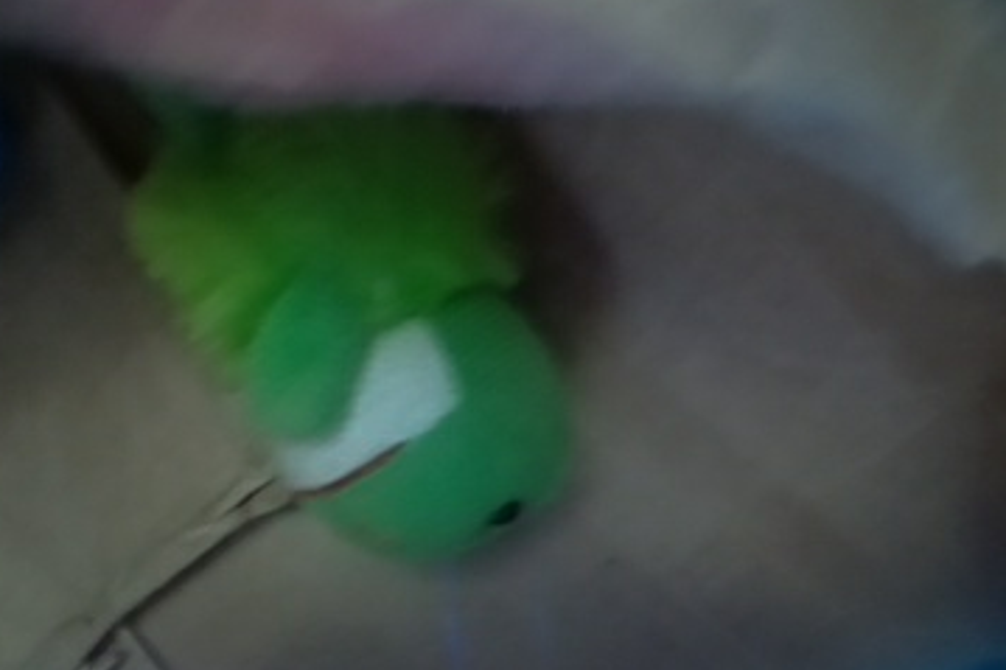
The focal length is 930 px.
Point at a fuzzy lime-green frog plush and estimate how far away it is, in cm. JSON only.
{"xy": [326, 245], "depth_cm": 9.3}
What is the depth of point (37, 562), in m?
0.129
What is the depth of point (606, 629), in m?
0.128
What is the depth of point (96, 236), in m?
0.126
